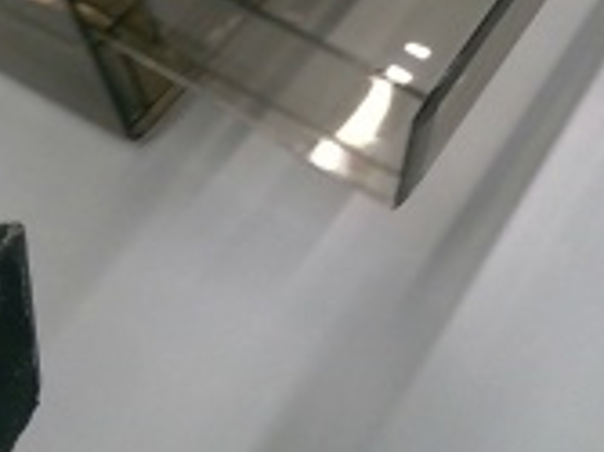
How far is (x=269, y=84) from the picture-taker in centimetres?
15.8

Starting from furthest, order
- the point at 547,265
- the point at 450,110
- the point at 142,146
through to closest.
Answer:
1. the point at 142,146
2. the point at 547,265
3. the point at 450,110

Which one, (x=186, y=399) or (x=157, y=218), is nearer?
(x=186, y=399)

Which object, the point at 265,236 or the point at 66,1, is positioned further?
the point at 265,236

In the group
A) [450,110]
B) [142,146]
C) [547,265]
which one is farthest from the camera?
[142,146]

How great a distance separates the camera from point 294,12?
22.6 centimetres

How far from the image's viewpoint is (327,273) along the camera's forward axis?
18.3cm

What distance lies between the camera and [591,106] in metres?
0.20

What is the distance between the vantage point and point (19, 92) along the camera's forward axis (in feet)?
0.72

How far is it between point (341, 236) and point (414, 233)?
0.02 meters

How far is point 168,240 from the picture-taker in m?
0.19

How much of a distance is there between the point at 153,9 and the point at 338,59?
1.95 inches

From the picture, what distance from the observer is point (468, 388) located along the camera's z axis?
0.545 feet

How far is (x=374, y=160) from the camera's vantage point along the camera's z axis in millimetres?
155

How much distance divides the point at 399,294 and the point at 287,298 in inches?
1.00

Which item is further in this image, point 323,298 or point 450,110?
point 323,298

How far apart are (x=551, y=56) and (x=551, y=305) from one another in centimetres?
7.4

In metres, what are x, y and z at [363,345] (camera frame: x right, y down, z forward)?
(0.013, 0.026, 0.173)

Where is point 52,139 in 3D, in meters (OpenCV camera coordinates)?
(-0.067, -0.023, 0.210)

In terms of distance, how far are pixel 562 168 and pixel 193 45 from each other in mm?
94

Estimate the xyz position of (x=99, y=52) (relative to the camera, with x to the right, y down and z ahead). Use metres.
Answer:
(-0.046, -0.040, 0.178)

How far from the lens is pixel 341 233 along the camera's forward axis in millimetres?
188

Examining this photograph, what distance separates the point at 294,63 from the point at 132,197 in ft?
0.23
